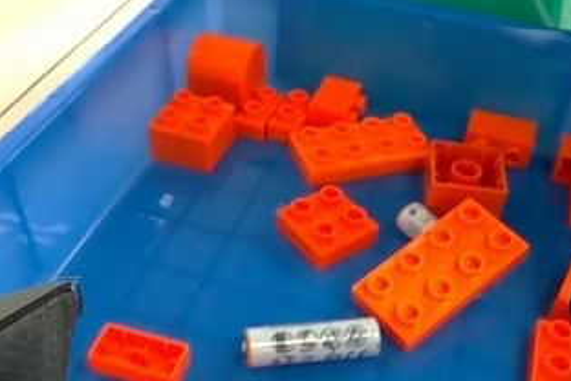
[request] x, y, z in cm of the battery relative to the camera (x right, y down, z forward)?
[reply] 2.7, 2.9, 24.1
